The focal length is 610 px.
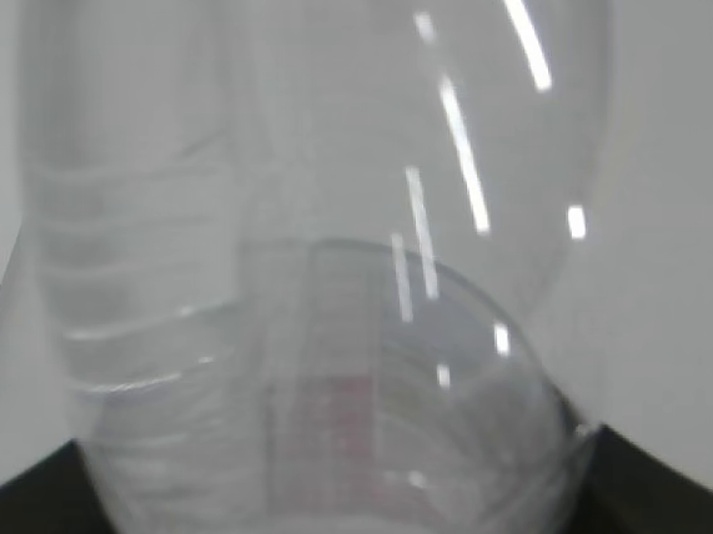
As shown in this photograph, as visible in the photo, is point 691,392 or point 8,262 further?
point 8,262

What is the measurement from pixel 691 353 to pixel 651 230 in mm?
68

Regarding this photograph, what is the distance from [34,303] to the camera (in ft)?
1.553

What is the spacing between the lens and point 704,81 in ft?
1.079

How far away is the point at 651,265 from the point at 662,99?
9.2 cm

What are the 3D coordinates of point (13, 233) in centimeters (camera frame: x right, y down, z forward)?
(-26.9, -2.6, 47.8)

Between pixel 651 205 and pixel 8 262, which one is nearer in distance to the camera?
pixel 651 205

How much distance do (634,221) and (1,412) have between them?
0.430 m

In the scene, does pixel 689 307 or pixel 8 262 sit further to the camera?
pixel 8 262

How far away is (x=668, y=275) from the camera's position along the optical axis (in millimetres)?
339

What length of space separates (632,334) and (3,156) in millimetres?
443

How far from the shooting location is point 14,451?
16.36 inches

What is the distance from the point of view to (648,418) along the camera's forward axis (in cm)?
34.2

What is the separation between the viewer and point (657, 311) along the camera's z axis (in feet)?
1.120

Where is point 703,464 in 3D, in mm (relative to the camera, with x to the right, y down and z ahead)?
(174, 99, 318)

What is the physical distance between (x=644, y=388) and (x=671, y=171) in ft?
0.392

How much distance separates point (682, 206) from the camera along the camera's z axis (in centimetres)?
33.6

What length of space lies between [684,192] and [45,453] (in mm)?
426

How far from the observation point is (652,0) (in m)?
0.341

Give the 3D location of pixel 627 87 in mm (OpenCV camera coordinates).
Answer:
(154, -102, 350)

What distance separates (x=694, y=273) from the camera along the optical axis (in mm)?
330
